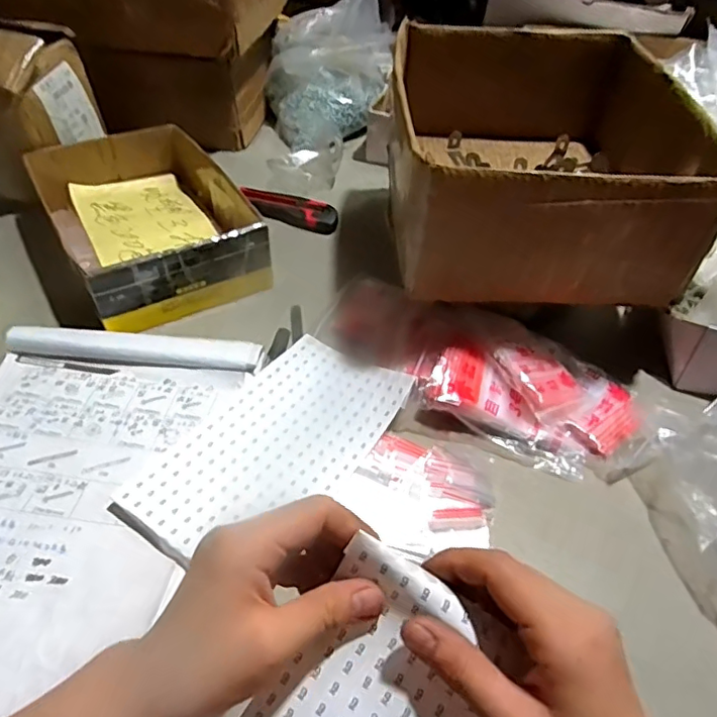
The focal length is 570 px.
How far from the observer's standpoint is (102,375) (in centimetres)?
49.9

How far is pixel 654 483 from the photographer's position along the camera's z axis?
1.466 ft

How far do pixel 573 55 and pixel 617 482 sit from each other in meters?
0.455

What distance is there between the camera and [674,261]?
1.496ft

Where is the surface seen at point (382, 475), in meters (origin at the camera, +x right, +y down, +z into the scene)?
(0.018, 0.090, 0.437)

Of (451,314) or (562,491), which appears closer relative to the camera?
(562,491)

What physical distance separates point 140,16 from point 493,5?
48.0 cm

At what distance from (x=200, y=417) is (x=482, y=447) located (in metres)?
0.232

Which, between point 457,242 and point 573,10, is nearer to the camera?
point 457,242

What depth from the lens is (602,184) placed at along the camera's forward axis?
40.4 centimetres

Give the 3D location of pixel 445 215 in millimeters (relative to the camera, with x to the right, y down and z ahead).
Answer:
(65, -106, 428)

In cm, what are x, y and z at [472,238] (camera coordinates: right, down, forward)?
(8.7, -9.2, 44.3)

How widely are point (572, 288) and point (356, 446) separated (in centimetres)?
22.3

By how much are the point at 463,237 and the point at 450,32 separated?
0.297 metres

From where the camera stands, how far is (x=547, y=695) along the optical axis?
244 millimetres

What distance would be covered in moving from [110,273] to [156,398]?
115 mm

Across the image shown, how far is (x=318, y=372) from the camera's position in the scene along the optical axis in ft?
1.673

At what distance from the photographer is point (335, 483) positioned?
0.430 meters

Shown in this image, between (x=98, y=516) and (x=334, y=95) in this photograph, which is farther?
(x=334, y=95)

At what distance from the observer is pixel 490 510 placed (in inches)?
16.78

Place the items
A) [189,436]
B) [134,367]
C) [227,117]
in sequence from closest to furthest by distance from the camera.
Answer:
[189,436]
[134,367]
[227,117]

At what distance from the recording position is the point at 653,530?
42.0 cm

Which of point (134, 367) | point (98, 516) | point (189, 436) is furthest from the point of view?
point (134, 367)
